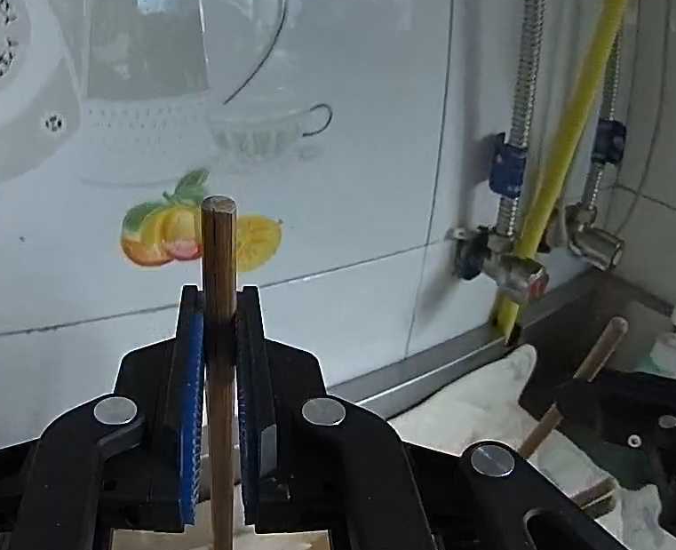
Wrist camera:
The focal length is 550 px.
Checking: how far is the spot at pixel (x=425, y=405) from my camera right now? 46.1 cm.
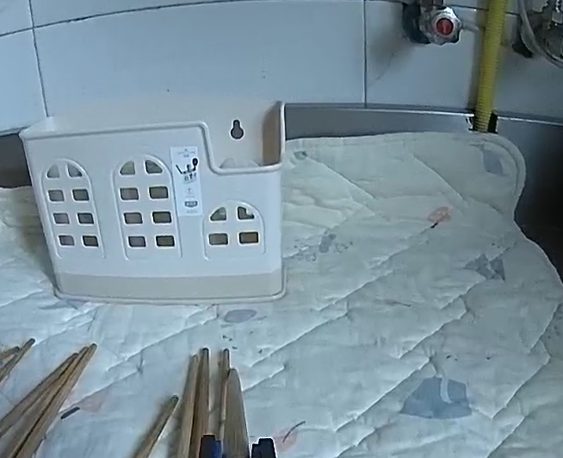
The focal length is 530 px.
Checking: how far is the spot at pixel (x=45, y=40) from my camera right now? 48.7 cm.
